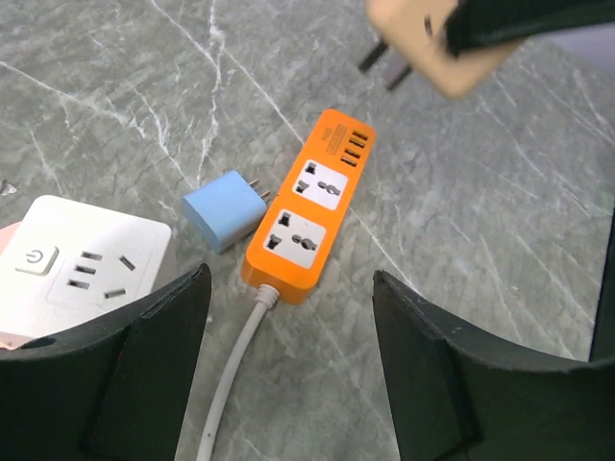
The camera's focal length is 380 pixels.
Pulled directly away from the camera, would the white adapter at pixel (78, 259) lead the way ahead of the plug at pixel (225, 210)?
no
If someone at the camera is told to take the rightmost of the two, which do they pick, the white adapter or the plug?
the plug
If I tell the robot to shift its gripper leftward in the camera frame, will that help it reach the white adapter?
yes
If you ran a tape measure from the lens to each object, which of the white adapter or the orange power strip would give the larger reading?
the orange power strip
